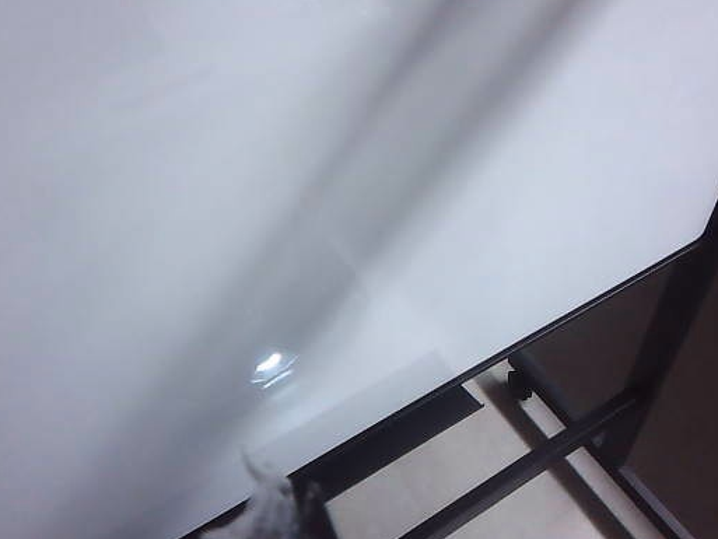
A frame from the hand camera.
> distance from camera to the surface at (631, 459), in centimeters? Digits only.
124.1
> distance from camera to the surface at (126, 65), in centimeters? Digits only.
25.6
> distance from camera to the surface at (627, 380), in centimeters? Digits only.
97.6
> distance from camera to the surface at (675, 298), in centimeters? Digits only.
79.2
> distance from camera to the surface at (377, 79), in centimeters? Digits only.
32.6
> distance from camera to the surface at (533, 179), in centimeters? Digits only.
45.5
